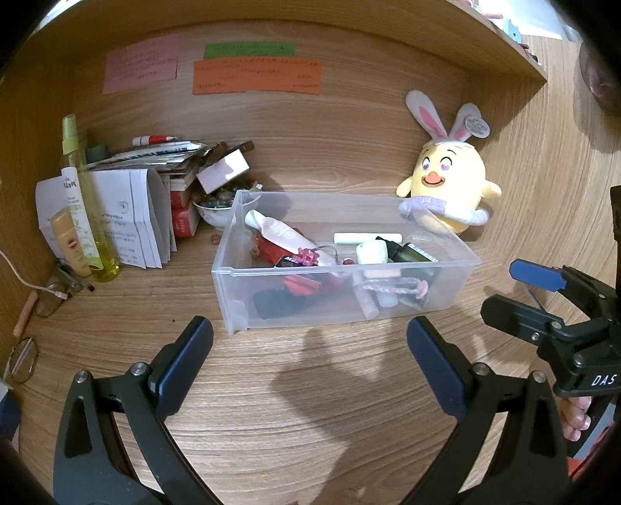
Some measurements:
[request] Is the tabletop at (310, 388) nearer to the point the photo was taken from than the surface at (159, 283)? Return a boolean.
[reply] true
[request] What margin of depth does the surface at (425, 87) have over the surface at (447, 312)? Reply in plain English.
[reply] The gap is 10.6 centimetres.
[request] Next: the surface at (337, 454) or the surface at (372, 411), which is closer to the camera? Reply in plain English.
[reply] The surface at (337, 454) sits closer.
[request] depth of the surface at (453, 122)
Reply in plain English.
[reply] Depth: 39.8 centimetres.
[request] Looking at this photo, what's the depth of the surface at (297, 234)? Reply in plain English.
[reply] I'd estimate 28.0 centimetres.
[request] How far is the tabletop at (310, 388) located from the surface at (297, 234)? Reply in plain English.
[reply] It comes to 17.1 centimetres.
